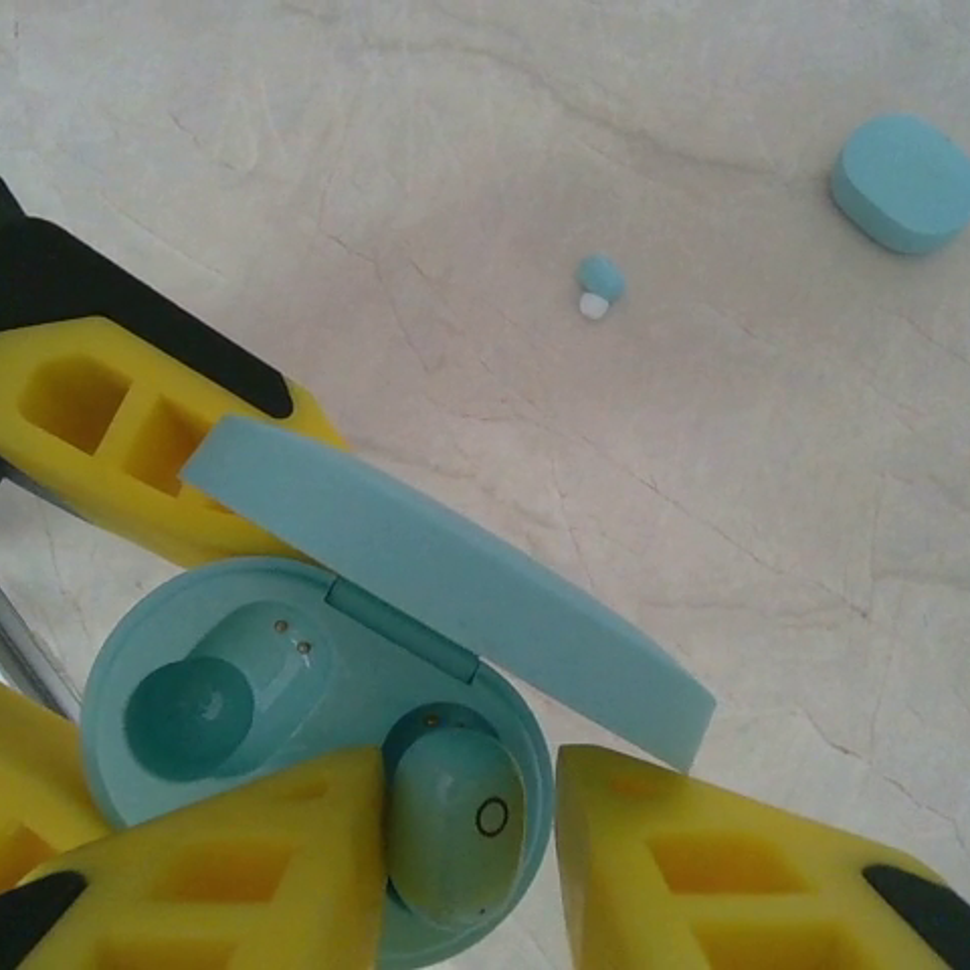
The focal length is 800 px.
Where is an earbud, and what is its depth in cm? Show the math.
Position in the image: (455, 819)
Edge pixels: (389, 817), (524, 817)
Size in pixels = 524 − 389 = 135 px
Real size ≈ 1.5 cm
Distance = focal length × real size ÷ size in pixels = 800 × 1.5 ÷ 135 = 8.9 cm
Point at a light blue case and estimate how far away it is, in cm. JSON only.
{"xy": [304, 657], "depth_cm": 9.7}
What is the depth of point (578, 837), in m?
0.08
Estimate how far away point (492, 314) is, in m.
0.36
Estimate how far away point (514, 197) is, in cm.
36.9
